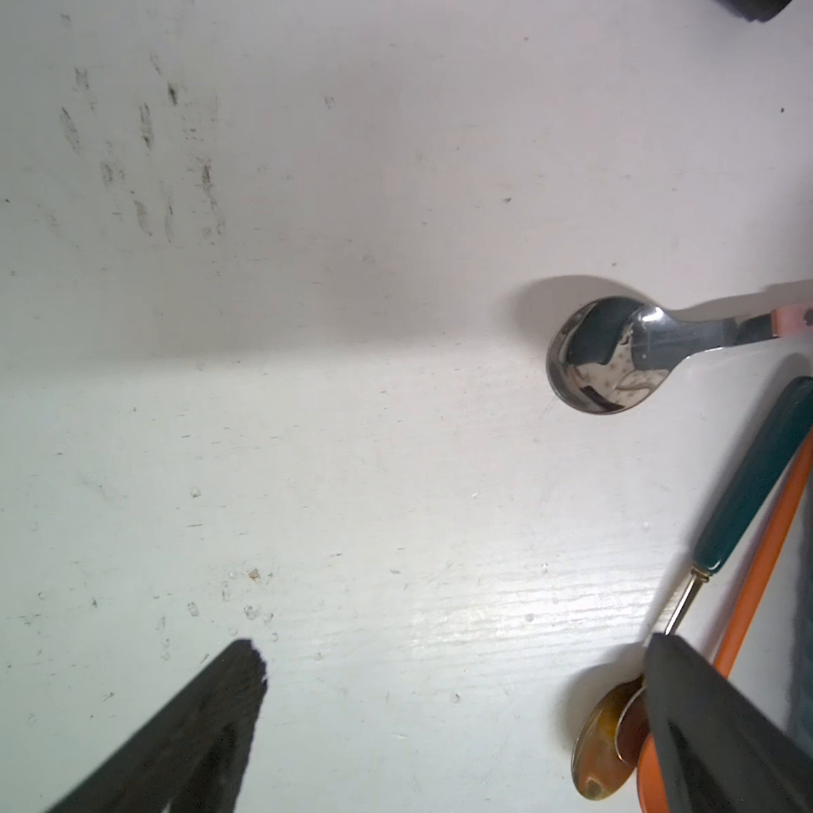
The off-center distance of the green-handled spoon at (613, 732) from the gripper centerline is 0.06 m to the right.
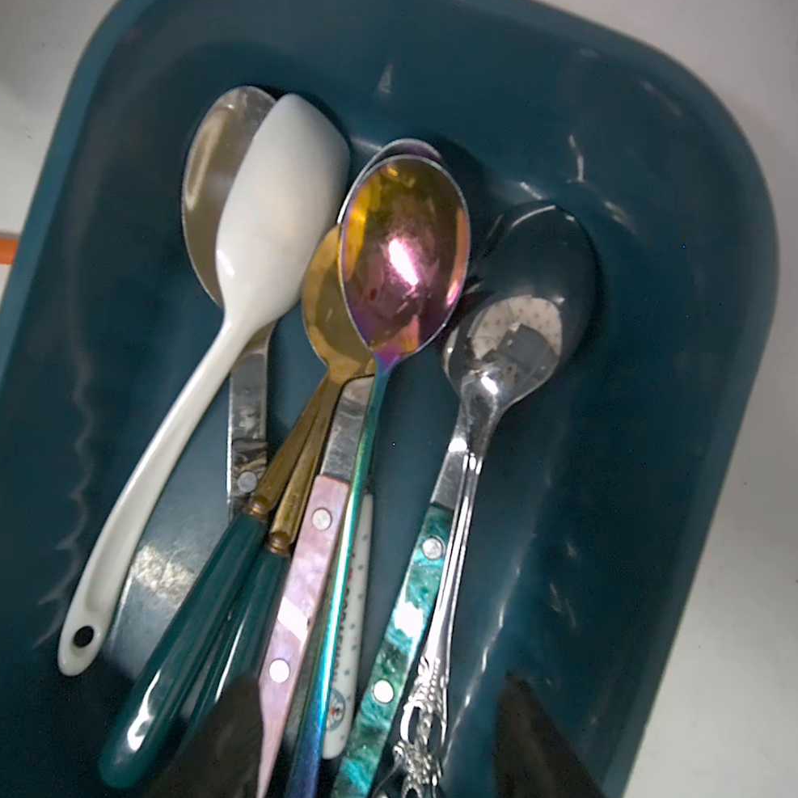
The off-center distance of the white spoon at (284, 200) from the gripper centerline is 0.02 m to the left.
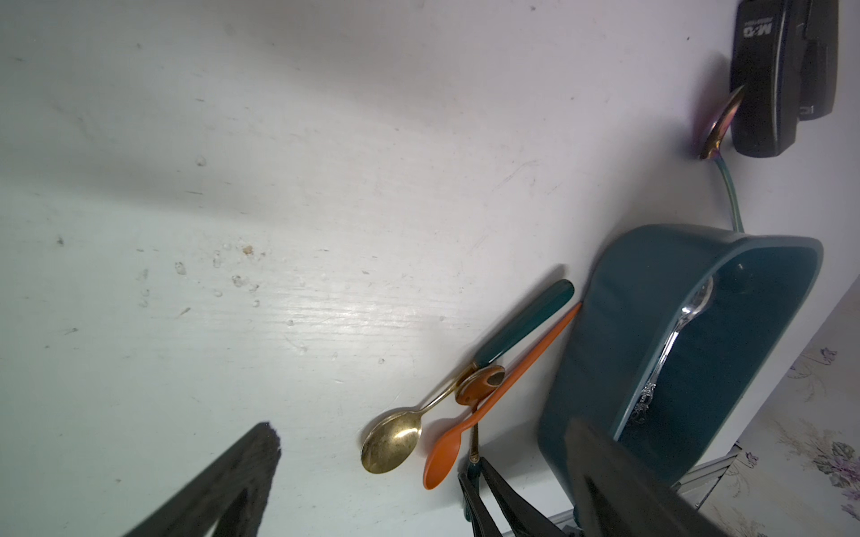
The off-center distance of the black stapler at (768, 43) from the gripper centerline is 0.20 m to the right.
